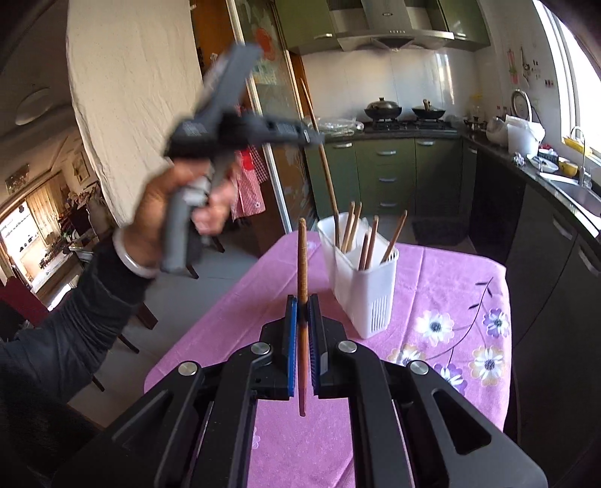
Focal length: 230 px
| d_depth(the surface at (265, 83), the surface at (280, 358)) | 113.0 cm |
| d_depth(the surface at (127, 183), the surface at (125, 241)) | 57.2 cm |
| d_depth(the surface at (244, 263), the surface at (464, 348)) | 161.7 cm |
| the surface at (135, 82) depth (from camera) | 65.1 cm |
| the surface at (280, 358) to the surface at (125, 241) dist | 19.6 cm |
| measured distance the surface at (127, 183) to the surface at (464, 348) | 117.7 cm |
